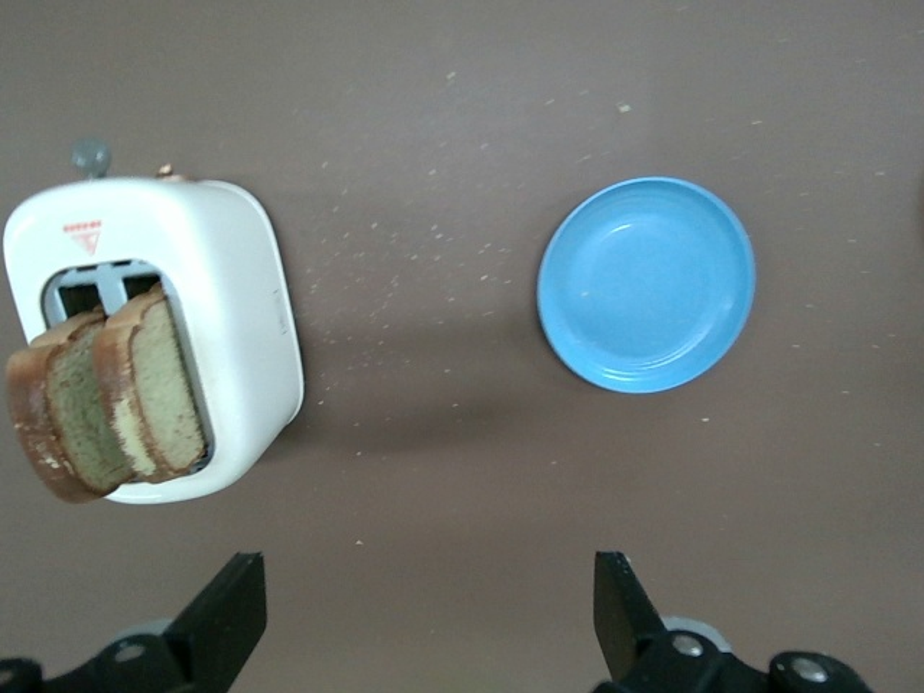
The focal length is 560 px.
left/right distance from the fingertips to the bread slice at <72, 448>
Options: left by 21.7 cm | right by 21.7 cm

left by 21.7 cm

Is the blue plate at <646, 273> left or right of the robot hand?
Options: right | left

right

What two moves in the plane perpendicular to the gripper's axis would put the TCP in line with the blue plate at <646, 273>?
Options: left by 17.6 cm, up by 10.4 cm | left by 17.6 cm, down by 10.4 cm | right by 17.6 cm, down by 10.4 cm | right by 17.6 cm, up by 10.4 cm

right by 17.6 cm, up by 10.4 cm

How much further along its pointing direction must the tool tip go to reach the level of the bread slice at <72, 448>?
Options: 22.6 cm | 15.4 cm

15.4 cm

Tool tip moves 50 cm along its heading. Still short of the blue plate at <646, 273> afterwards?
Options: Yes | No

No

